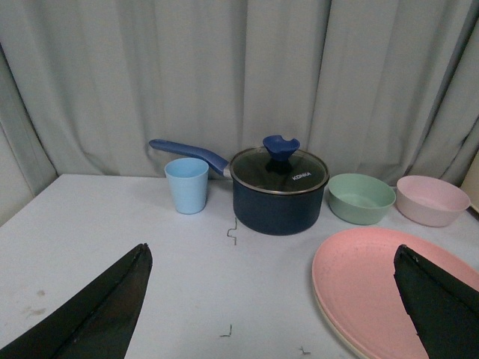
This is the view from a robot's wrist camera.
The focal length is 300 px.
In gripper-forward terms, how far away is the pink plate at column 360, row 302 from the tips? It's 0.175 m.
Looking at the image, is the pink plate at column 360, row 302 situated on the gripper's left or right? Right, no doubt.
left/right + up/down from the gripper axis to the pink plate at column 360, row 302 It's 0.146 m to the right and 0.252 m down.
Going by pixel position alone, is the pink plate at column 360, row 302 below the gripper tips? Yes.
